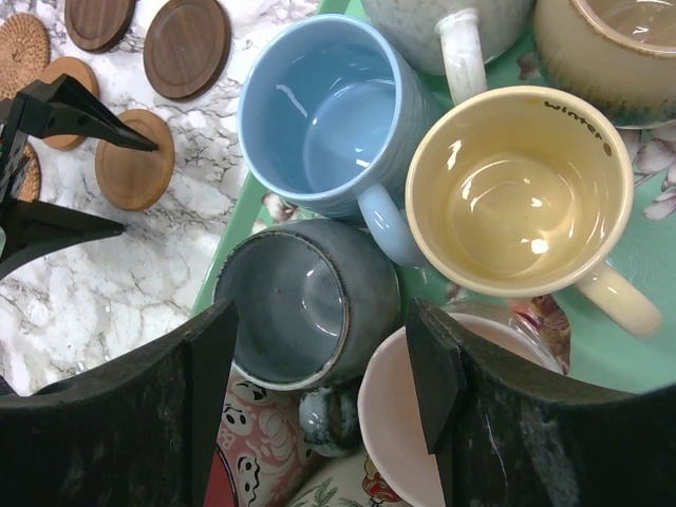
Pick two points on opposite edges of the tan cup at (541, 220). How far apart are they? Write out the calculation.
Real size ≈ 7.5 cm
Edge pixels: (521, 297), (576, 97)
Size in pixels = √((576 - 521)² + (297 - 97)²) = 207 px
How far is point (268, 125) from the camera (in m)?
0.238
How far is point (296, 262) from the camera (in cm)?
27.6
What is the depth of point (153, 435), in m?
0.080
